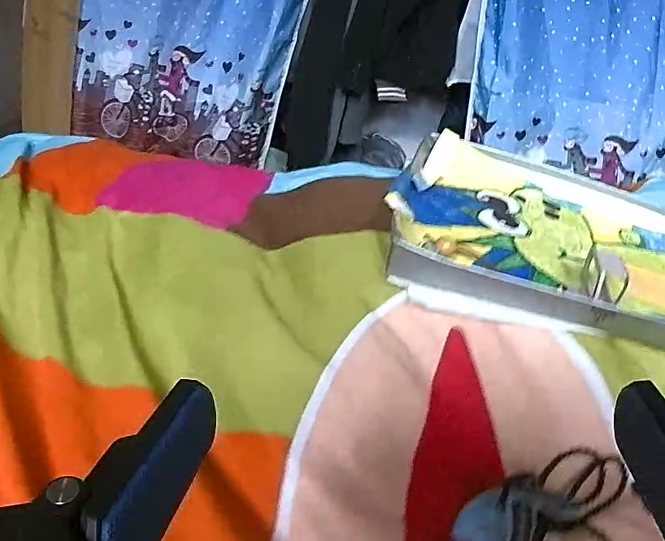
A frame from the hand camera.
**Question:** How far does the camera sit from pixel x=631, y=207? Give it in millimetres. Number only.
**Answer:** 534

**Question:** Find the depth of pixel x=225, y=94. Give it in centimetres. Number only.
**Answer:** 109.3

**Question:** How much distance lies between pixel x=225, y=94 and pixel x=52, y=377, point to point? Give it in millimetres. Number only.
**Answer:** 908

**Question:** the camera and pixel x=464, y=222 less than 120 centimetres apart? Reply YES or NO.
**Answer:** YES

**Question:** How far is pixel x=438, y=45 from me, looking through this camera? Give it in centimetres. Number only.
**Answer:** 107.4

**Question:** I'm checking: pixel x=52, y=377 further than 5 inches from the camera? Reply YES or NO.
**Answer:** YES

